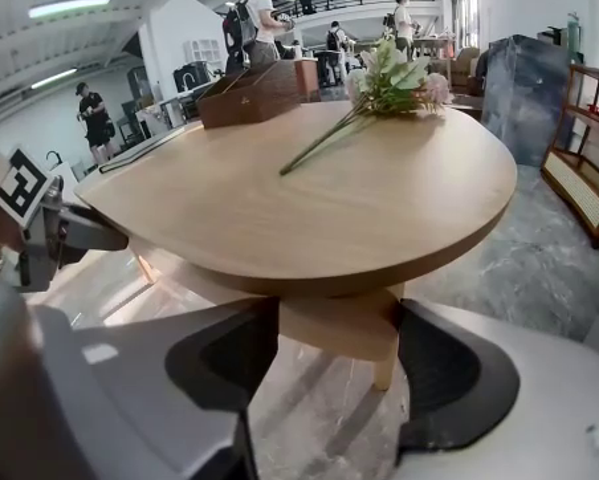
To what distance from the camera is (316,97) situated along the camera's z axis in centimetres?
194.6

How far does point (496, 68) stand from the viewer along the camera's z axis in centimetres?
57.2

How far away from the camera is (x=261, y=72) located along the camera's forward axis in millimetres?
351

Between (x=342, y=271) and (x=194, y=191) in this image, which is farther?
(x=194, y=191)

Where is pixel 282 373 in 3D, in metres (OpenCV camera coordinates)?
(-0.047, 0.310, 0.442)

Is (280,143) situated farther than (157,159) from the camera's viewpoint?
No

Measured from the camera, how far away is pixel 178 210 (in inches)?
5.48

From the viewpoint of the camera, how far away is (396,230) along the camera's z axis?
8.1 centimetres

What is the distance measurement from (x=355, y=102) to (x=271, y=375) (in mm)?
592

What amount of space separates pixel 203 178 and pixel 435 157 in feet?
0.660

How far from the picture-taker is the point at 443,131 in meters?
0.155

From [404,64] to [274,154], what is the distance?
21.3 centimetres

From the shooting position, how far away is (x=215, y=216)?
12.1 centimetres

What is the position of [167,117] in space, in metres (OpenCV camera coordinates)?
(-2.621, -2.167, 3.102)

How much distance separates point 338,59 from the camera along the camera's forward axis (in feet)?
10.718

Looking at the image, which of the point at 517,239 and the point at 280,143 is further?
the point at 517,239

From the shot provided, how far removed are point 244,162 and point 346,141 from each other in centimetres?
10.2

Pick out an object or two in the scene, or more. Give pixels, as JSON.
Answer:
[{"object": "wooden block", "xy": [337, 324]}]
